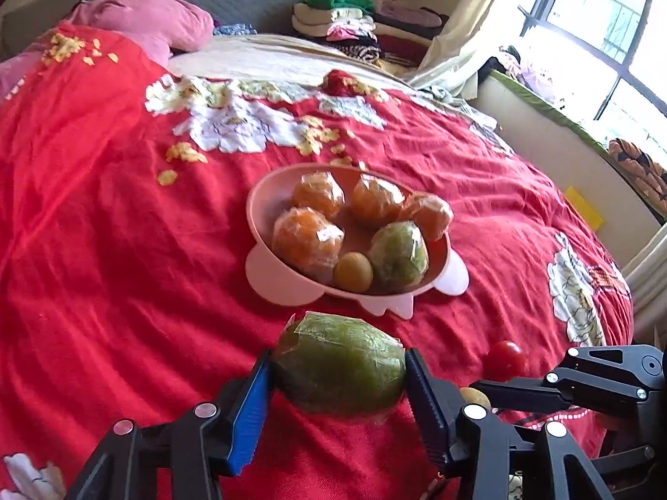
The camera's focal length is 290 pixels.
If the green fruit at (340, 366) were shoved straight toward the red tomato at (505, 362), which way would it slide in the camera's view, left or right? Right.
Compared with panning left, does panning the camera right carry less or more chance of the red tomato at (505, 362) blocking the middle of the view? More.
